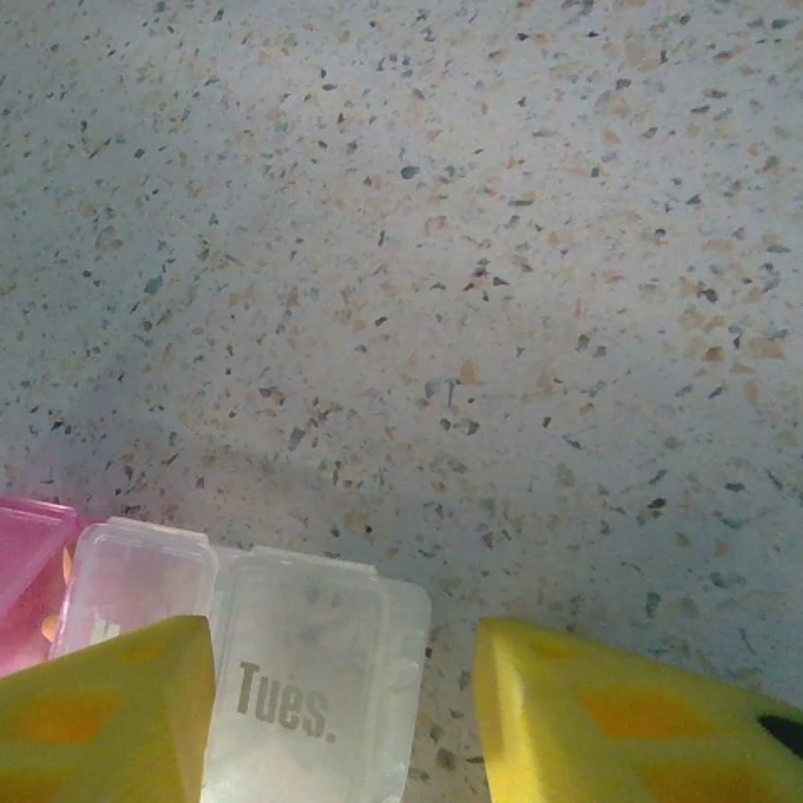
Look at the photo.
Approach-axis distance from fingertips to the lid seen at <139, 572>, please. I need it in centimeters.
roughly 1.2 centimeters
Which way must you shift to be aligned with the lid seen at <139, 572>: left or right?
left
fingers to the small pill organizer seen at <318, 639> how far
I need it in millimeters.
roughly 5 millimeters
